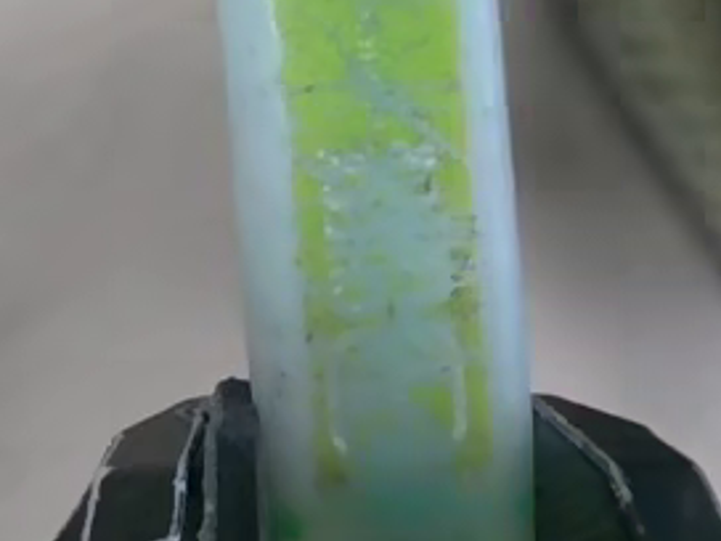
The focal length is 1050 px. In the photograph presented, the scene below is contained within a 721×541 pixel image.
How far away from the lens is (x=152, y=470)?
0.074 m

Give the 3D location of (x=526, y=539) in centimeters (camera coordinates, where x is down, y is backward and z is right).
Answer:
(2.2, -8.6, 1.3)

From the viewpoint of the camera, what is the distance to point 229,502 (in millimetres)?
75

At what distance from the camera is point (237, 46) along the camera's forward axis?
0.087 metres

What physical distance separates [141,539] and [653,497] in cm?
3.5

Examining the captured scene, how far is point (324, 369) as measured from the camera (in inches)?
3.26

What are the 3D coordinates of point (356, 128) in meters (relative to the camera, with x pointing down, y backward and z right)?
(-0.011, -0.085, 0.000)

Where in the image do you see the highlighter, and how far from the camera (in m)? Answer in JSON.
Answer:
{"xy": [369, 210], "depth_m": 0.084}

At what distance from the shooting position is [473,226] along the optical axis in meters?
0.085

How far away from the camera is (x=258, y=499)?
7.7 cm

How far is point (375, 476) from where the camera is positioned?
8.3cm

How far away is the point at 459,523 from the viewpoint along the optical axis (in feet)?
0.276
